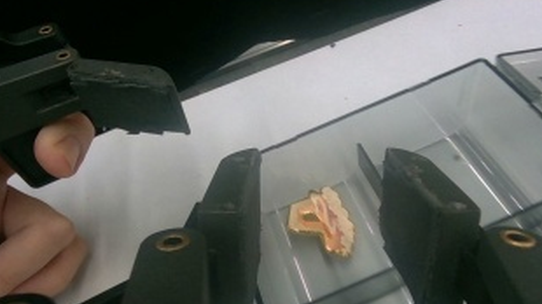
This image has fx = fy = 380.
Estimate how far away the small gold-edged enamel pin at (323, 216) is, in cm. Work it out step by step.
Physical size ~ 2.9 cm
Edge pixels: (299, 203), (353, 234)
Size in the image = sqrt((353 - 299)**2 + (234 - 203)**2) = 62 px
Depth = focal length * physical size / size in the image = 380 * 2.9 / 62 = 17.8 cm
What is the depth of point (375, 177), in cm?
17.6
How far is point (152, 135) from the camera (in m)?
0.25
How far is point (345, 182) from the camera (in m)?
0.19
